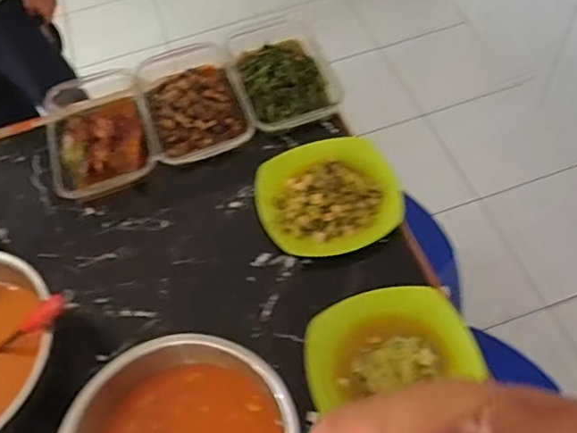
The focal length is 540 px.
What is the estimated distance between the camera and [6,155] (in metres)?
1.075

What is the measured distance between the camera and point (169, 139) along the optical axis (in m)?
1.012

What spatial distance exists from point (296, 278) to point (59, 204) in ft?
1.544

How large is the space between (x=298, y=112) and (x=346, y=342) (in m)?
0.457

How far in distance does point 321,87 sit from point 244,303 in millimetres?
445

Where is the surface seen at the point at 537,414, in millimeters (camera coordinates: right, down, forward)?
(168, 134, 360)

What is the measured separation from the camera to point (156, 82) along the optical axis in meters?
1.117

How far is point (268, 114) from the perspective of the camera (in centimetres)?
103.3

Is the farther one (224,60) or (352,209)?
(224,60)

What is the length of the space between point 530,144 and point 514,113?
120 mm

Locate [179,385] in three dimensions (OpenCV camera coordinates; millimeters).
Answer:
(-140, 220, 710)

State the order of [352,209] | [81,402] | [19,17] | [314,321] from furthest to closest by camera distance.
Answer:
1. [19,17]
2. [352,209]
3. [314,321]
4. [81,402]

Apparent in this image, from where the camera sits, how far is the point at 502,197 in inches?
70.22

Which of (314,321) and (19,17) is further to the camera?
(19,17)

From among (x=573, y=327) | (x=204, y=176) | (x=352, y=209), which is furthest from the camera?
(x=573, y=327)

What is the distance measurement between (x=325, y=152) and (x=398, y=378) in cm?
39.5

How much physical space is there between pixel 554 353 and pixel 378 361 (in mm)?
1117

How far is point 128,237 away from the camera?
3.031 ft

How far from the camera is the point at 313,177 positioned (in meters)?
0.885

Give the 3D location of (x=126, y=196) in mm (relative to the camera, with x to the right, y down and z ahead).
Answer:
(-300, -36, 1027)

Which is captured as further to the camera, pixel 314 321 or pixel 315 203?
pixel 315 203

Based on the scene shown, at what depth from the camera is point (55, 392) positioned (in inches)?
32.20

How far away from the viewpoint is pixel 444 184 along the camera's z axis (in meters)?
1.895
